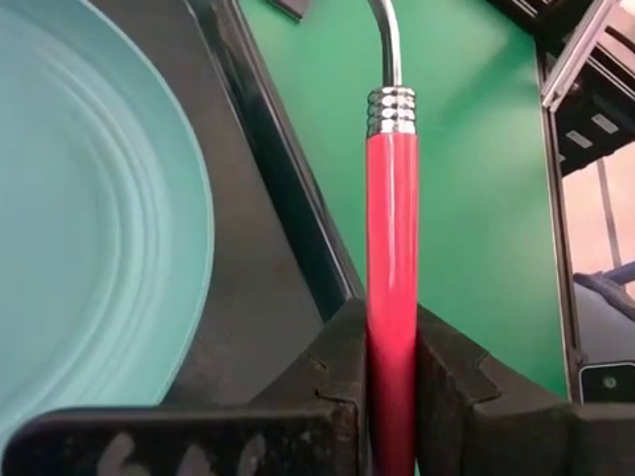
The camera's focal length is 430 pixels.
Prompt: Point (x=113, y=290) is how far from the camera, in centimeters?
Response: Maybe 18.8 centimeters.

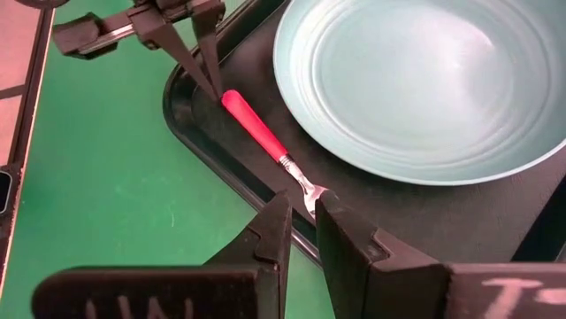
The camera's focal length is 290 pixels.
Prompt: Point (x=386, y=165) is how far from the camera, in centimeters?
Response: Maybe 22.8 centimeters.

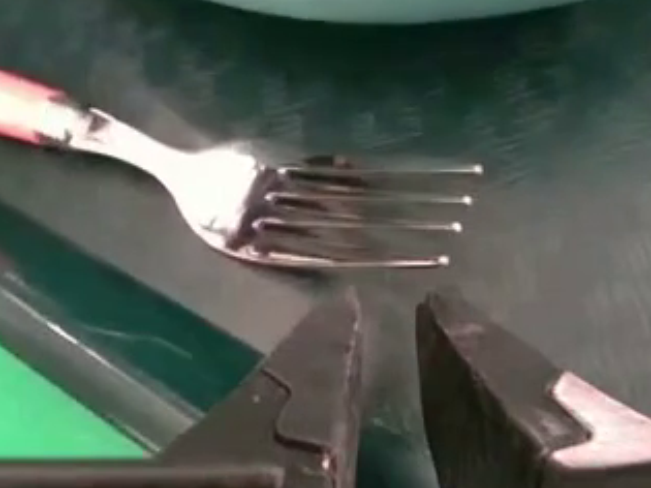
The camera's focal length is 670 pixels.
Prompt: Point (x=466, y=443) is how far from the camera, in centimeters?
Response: Maybe 8.0 centimeters.

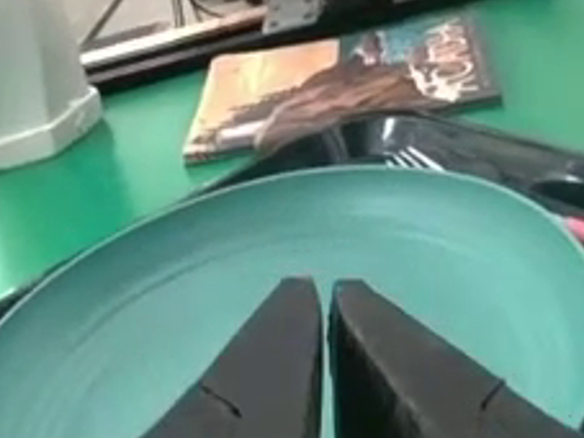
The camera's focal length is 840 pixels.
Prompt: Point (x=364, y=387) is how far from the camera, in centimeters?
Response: Maybe 8.4 centimeters.

